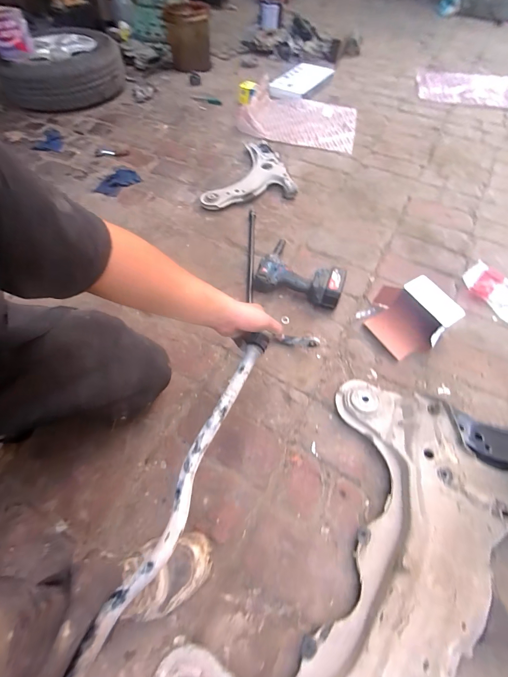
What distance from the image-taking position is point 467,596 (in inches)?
20.91

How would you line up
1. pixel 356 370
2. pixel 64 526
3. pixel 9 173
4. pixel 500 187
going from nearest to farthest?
pixel 9 173
pixel 64 526
pixel 356 370
pixel 500 187

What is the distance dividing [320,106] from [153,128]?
0.814 m

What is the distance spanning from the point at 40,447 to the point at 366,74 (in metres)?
2.265

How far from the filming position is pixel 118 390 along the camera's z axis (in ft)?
1.899

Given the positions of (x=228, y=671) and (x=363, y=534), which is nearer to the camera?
(x=228, y=671)

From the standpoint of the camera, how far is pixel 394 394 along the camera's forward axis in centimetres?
76.8

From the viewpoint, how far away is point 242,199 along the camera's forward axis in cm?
116.0

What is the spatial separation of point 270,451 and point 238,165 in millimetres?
1133

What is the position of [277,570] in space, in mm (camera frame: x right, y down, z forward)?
(41, 416, 604)

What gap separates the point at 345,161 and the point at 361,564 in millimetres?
1362

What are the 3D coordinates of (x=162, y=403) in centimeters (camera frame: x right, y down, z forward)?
(-21.6, 15.1, 76.1)

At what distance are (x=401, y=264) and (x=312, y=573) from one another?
2.803ft

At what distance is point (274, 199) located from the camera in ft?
3.915

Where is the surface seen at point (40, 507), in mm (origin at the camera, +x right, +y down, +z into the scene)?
(-420, 331, 632)

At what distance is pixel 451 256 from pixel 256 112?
1139 mm

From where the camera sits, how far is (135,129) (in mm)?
1473

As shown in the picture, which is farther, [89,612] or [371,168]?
[371,168]

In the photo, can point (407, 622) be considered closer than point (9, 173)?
No

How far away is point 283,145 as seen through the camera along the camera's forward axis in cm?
138.2

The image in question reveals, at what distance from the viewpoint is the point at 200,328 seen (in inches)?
34.35

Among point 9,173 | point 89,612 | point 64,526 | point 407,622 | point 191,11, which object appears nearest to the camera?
point 9,173

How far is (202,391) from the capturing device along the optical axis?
2.558 feet
